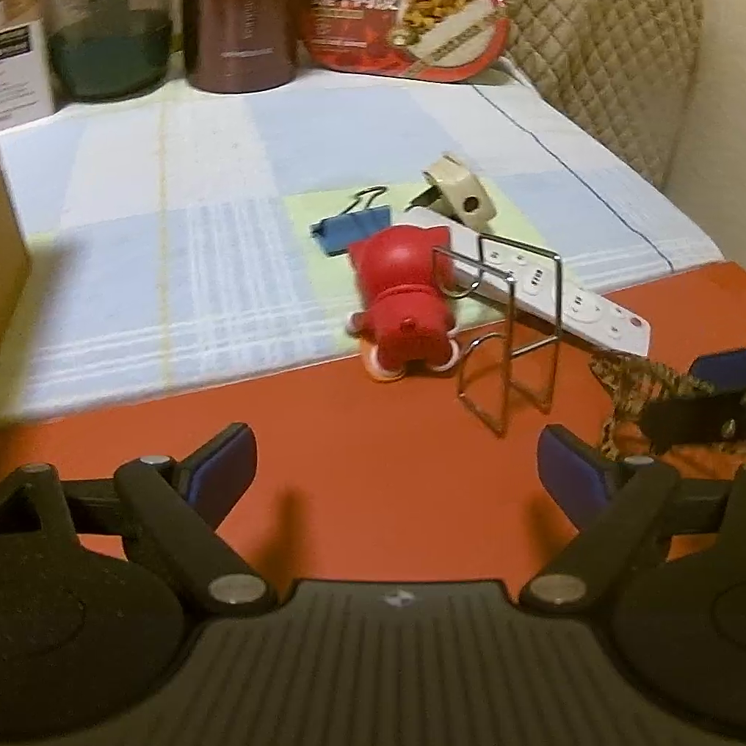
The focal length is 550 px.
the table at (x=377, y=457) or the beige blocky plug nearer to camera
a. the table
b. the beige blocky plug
a
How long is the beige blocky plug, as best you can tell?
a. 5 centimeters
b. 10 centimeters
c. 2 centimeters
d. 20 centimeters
a
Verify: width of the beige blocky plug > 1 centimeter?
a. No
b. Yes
b
